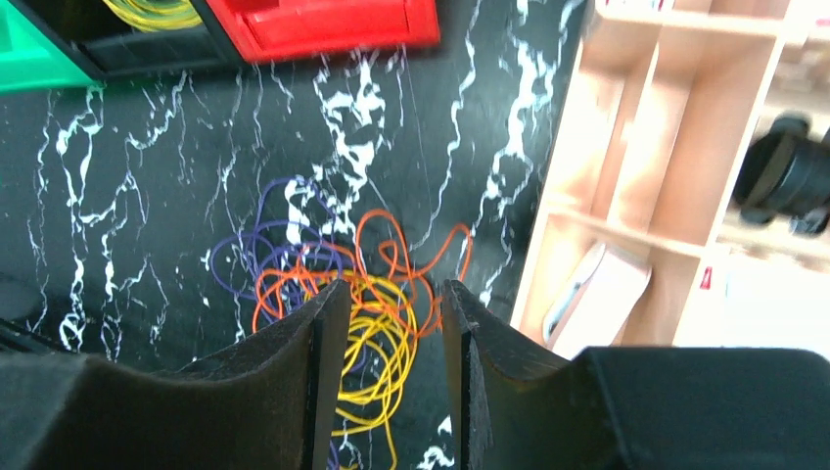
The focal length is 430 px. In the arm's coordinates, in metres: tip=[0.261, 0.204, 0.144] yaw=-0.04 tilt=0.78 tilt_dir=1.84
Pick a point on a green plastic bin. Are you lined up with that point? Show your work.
Green plastic bin: pixel (35, 68)
Spot straight below the gripper: (459, 239)
Gap right in the picture ≈ -0.284 m
Gap up in the picture ≈ 0.115 m
Picture right, in the arm's axes = (cos(yaw), sin(yaw)) = (cos(-0.04), sin(-0.04)) = (0.999, -0.040)
Picture up, in the arm's axes = (-sin(yaw), cos(yaw)) = (0.040, 0.999)
Move = gap right · picture right + gap up · picture up = -0.284 · (0.999, -0.040) + 0.115 · (0.040, 0.999) = (-0.279, 0.126) m
New position = tip + move = (0.261, 0.204) + (-0.279, 0.126) = (-0.018, 0.330) m
Length of the move = √((-0.279)² + 0.126²) = 0.306 m
Lined up (within 0.02 m)? 0.306 ≥ 0.02, so no
